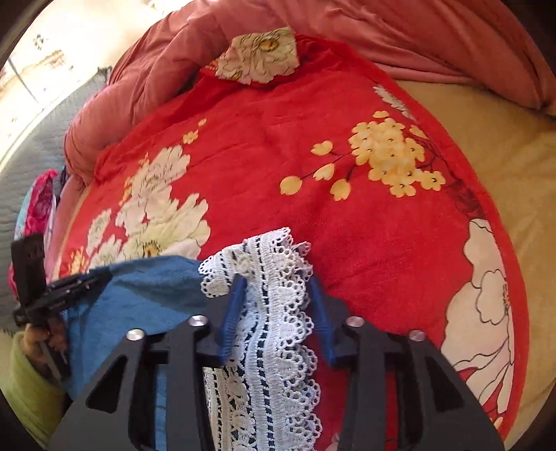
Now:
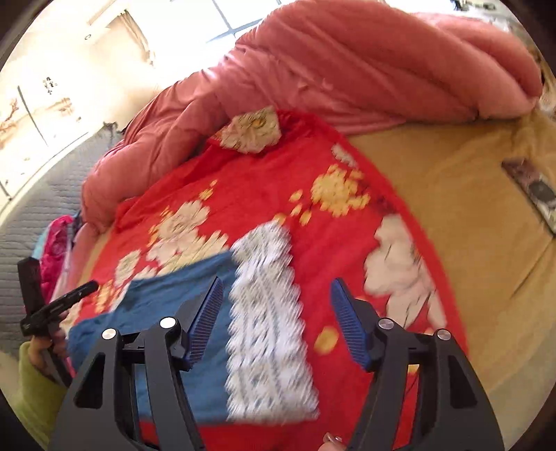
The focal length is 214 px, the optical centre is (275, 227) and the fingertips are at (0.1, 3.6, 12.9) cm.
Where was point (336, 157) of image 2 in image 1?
[384, 100]
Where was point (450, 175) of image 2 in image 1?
[532, 173]
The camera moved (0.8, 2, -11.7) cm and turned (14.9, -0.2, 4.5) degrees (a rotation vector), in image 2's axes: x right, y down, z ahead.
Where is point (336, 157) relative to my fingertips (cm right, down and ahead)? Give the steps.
Match in image 1: (384, 100)
Lens distortion: too large to triangulate
Depth ~ 31.6 cm
Right of the camera ~ 9.7 cm
Down from the camera ~ -11.1 cm
From the fingertips = (right, down, depth) - fingertips = (9.7, -11.1, 31.6) - (0.1, 3.6, 12.9) = (9.6, -14.7, 18.7) cm
If I closed now, would that point be between the fingertips? no
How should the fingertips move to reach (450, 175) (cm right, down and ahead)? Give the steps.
Match in image 1: (532, 173)
Lens distortion: too large to triangulate
Depth ~ 20.6 cm
Right of the camera ~ 23.1 cm
Down from the camera ~ -7.0 cm
From the fingertips = (right, down, depth) - fingertips = (23.1, -7.0, 20.6) - (0.1, 3.6, 12.9) = (23.0, -10.6, 7.7) cm
If I closed now, would that point be between the fingertips? no
